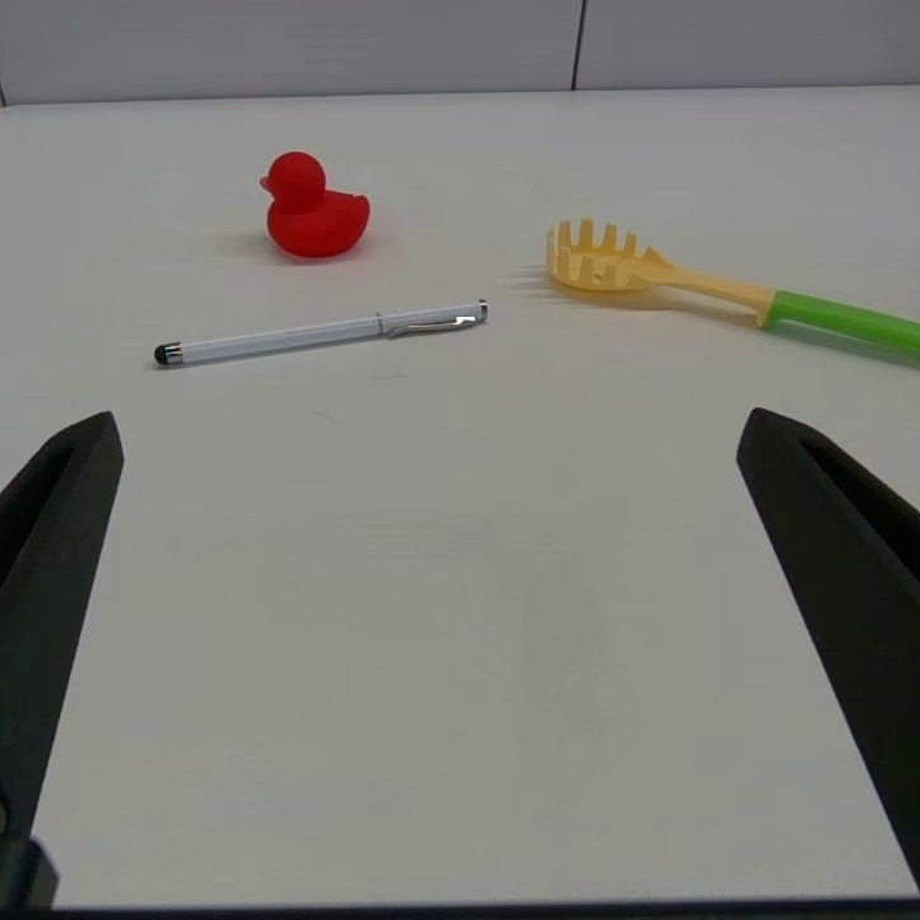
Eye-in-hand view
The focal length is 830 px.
Suppose a robot must pull the red rubber duck, not push it, so it ends up further off-centre in the image. Which side of the red rubber duck should the gripper hold, right or left?
left
A list of the two items meant to run from left to right was accidentally written right to left. Which item heads that mistaken list, the green handle or the silver clip?
the green handle
If the silver clip were shoved sideways into the green handle, which side of the silver clip would take the hit, left or right, as the camera sees it?
right
